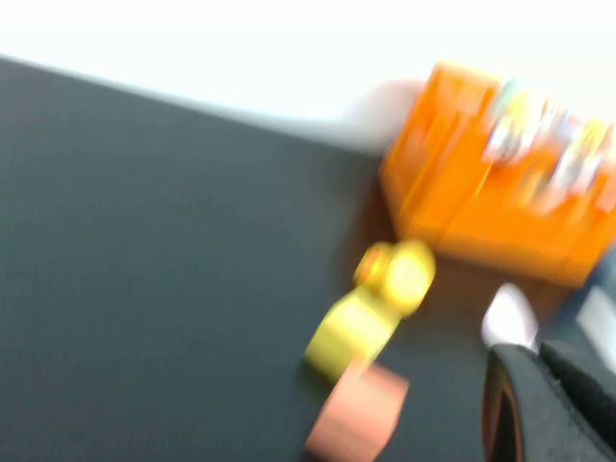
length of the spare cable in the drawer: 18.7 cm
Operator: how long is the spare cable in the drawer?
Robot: the spare cable is 18.7 cm long.
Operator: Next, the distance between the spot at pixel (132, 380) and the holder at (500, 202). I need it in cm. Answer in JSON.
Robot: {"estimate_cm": 32.5}
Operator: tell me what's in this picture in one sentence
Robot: a blurry view of a dark surface with a yellow block, a salmon-coloured block, a small rounded yellow object and an orange container with things in it, plus part of a gripper in the corner.
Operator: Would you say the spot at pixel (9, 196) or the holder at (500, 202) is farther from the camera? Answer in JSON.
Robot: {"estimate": "holder at (500, 202)"}
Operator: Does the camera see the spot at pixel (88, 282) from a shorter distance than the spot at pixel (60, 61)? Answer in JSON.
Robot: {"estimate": true}
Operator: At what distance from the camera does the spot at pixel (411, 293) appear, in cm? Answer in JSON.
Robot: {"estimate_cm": 40.2}
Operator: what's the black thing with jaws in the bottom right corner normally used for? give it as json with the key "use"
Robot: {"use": "gripping and picking up objects"}
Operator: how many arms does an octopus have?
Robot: eight arms
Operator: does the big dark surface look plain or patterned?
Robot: plain, no visible pattern
